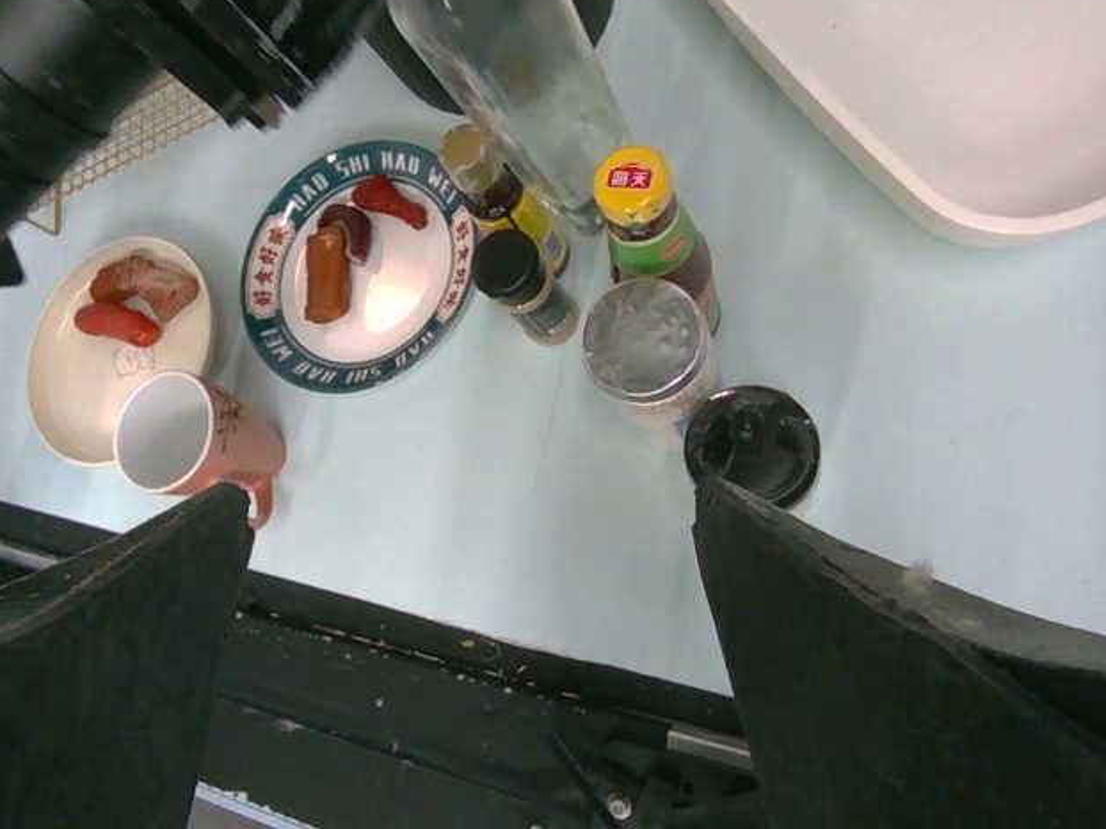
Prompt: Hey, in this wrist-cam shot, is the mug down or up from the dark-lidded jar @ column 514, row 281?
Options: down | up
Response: down

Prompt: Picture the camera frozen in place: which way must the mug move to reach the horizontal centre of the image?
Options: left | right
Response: right

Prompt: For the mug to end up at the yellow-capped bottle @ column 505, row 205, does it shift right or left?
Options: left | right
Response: right

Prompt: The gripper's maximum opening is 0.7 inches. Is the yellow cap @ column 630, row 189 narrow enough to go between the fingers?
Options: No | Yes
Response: No

